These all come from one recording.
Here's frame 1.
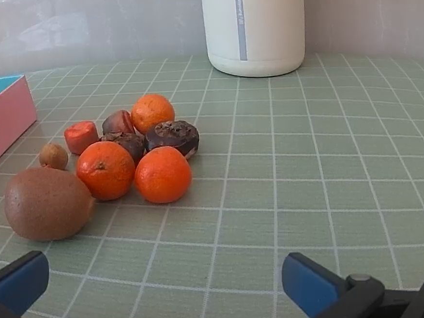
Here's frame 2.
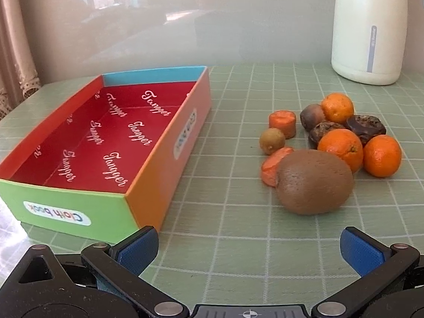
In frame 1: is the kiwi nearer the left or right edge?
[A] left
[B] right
[A] left
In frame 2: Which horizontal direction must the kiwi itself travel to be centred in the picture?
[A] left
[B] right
[A] left
